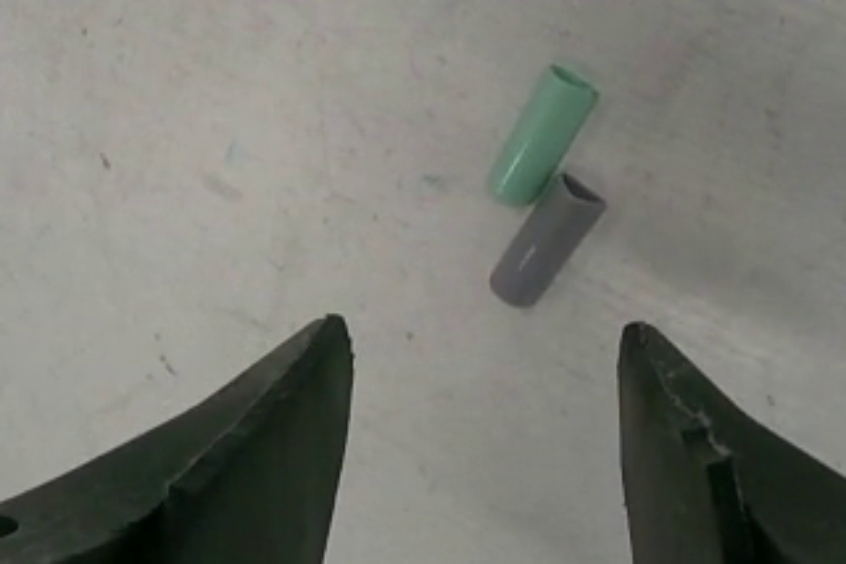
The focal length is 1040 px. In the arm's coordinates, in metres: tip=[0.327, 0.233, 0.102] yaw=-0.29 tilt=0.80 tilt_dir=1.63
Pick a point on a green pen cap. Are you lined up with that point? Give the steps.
Green pen cap: at (562, 98)
Spot straight below the gripper: (631, 252)
Error right in the image ≈ -0.013 m
Error up in the image ≈ 0.035 m
Image right, in the arm's axes = (cos(yaw), sin(yaw)) = (cos(-0.29), sin(-0.29)) = (0.958, -0.286)
Image up, in the arm's axes = (-sin(yaw), cos(yaw)) = (0.286, 0.958)
Move = error right · image right + error up · image up = -0.013 · (0.958, -0.286) + 0.035 · (0.286, 0.958) = (-0.002, 0.037) m
New position = tip + move = (0.327, 0.233) + (-0.002, 0.037) = (0.325, 0.270) m
Length of the move = √((-0.002)² + 0.037²) = 0.037 m
Lined up (within 0.02 m)? 0.037 ≥ 0.02, so no
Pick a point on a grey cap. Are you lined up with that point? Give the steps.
Grey cap: at (567, 209)
Spot straight below the gripper: (631, 252)
Error right in the image ≈ -0.012 m
Error up in the image ≈ 0.011 m
Image right, in the arm's axes = (cos(yaw), sin(yaw)) = (cos(-0.29), sin(-0.29)) = (0.958, -0.286)
Image up, in the arm's axes = (-sin(yaw), cos(yaw)) = (0.286, 0.958)
Move = error right · image right + error up · image up = -0.012 · (0.958, -0.286) + 0.011 · (0.286, 0.958) = (-0.008, 0.014) m
New position = tip + move = (0.327, 0.233) + (-0.008, 0.014) = (0.319, 0.247) m
Length of the move = √((-0.008)² + 0.014²) = 0.016 m
Lined up (within 0.02 m)? 0.016 < 0.02, so yes
